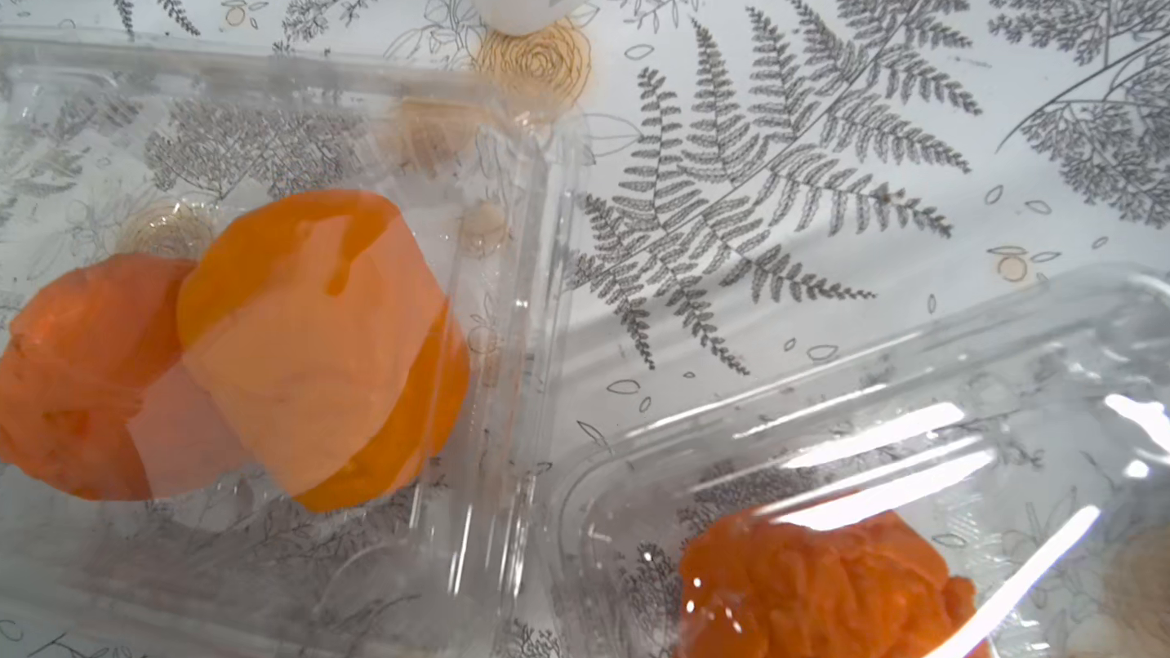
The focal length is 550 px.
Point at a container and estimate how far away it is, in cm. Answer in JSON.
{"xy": [89, 151], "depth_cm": 20.8}
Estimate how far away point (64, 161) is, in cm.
20.9
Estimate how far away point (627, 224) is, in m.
0.18
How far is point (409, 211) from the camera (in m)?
0.19
